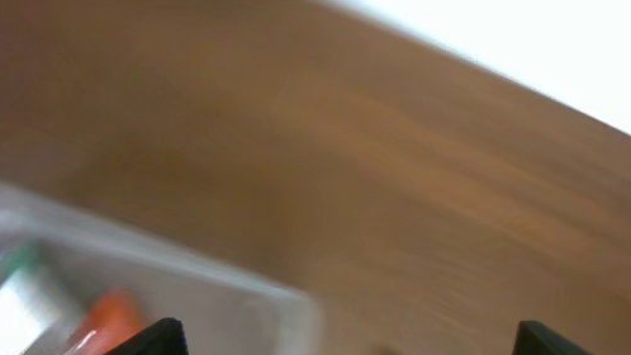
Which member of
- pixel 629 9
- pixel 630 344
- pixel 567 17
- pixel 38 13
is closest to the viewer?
pixel 629 9

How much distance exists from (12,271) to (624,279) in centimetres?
52.9

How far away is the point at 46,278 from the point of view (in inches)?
13.99

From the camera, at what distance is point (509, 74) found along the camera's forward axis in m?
0.396

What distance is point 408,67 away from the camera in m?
0.400

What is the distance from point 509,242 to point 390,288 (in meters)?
0.118

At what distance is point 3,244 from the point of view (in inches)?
14.56

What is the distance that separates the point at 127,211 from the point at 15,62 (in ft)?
0.595

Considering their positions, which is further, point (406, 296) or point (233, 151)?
point (233, 151)

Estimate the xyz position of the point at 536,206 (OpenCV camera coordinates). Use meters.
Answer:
(0.207, 0.027, 0.369)

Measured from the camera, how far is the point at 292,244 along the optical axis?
36.6 cm

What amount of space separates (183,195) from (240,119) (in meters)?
0.086

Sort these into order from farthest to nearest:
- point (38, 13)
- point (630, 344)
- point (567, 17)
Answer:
point (38, 13) → point (630, 344) → point (567, 17)

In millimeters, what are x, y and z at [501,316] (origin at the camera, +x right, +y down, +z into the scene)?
(164, 123, 349)

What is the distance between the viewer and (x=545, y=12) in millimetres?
309

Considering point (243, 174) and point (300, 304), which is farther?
point (243, 174)

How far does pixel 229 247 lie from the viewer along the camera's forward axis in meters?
0.366

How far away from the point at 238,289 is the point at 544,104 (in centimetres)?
33.8

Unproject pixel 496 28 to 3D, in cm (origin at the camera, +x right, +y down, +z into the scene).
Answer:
(15.8, -13.0, 35.1)

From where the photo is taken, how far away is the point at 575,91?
1.216 ft

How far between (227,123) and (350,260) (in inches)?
6.66

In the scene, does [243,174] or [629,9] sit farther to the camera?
[243,174]

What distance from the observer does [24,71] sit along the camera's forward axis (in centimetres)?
40.4
